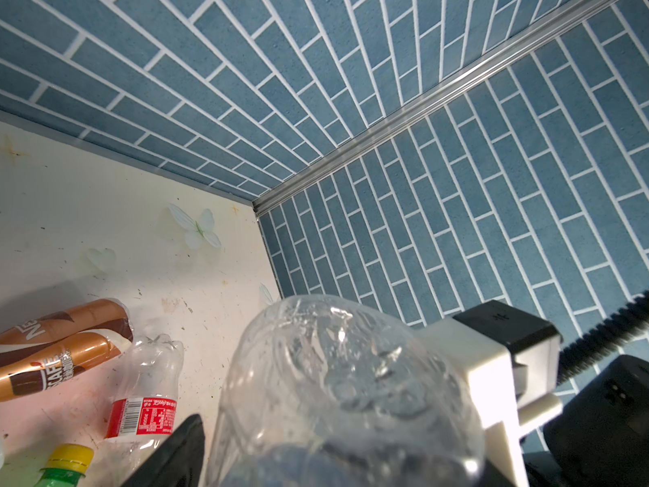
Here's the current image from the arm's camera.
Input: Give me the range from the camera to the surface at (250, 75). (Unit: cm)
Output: 41.5 cm
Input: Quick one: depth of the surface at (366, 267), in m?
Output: 0.678 m
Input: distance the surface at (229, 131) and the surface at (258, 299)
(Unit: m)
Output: 0.321 m
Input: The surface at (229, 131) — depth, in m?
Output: 0.499 m
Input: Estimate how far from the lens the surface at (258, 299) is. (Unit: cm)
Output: 59.6 cm
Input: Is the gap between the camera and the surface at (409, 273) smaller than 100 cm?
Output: yep
